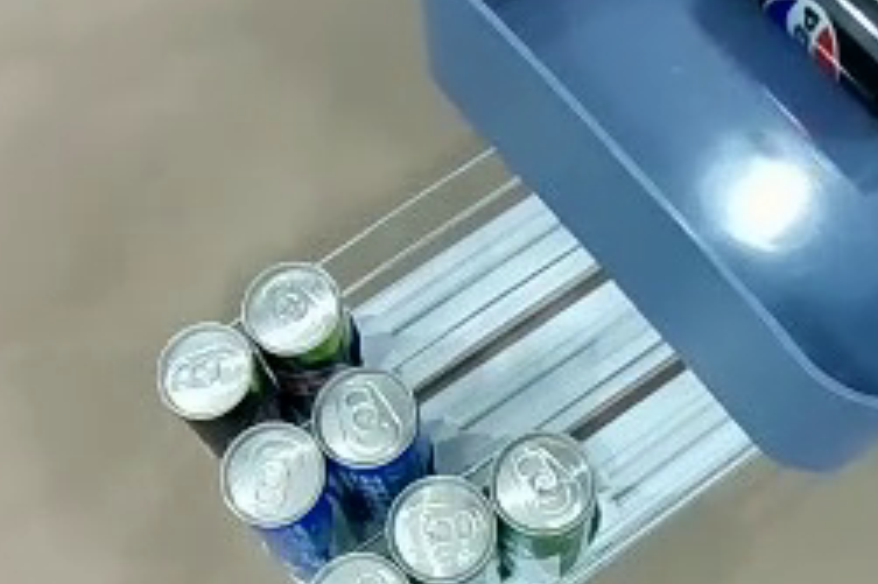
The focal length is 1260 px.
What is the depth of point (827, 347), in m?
0.502
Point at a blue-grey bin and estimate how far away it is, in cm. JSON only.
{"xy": [830, 260], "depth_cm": 51.6}
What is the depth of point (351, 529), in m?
0.675
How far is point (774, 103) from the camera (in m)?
0.539
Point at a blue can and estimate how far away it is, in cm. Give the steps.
Pixel: (278, 494)
Edges: (256, 526), (323, 459)
Apparent size = sqrt((323 - 256)**2 + (526 - 459)**2) = 95 px
Physical size ~ 4.6 cm
Depth = focal length * physical size / apparent size = 1260 * 4.6 / 95 = 61.0 cm
